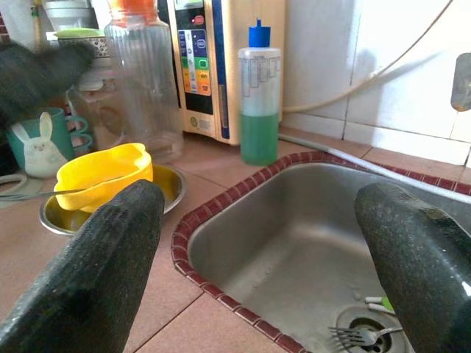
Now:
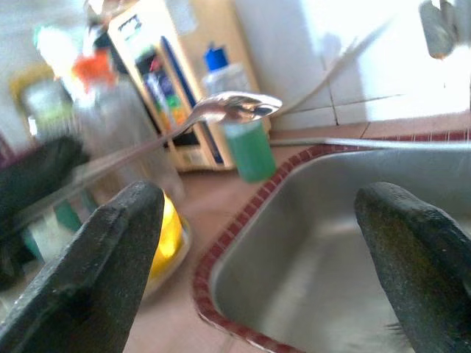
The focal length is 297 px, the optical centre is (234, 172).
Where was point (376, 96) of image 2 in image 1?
[387, 126]
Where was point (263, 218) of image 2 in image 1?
[250, 200]
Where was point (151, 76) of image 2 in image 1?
[187, 31]
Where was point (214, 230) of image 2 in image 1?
[204, 195]
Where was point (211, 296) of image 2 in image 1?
[187, 251]
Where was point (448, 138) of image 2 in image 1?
[438, 184]
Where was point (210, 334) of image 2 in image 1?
[182, 283]
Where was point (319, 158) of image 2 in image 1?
[317, 163]
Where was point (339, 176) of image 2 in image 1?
[330, 185]
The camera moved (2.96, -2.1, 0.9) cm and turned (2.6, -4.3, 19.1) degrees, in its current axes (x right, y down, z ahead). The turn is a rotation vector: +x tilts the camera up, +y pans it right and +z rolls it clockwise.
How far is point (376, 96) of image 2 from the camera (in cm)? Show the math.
Match in image 1: (387, 126)
Lens distortion: small
With the camera's turn undone = (387, 126) rotated by (-2.6, 4.3, -19.1) degrees = (392, 85)
Parallax in x = 392 - 376 = 16 px
Pixels from centre = 392 - 234 = 158 px
Depth = (focal length × move right - pixels from centre × move ahead) / parallax = (297 × 2.96 - 158 × 0.9) / 16 = (879.12 - 142.2) / 16 = 736.92 / 16 = 46.1 cm
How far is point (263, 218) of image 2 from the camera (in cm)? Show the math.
Match in image 1: (250, 200)
Lens distortion: small
With the camera's turn undone = (250, 200) rotated by (-2.6, 4.3, -19.1) degrees = (283, 203)
Parallax in x = 283 - 263 = 20 px
Pixels from centre = 283 - 234 = 49 px
Depth = (focal length × move right - pixels from centre × move ahead) / parallax = (297 × 2.96 - 49 × 0.9) / 20 = (879.12 - 44.1) / 20 = 835.02 / 20 = 41.8 cm
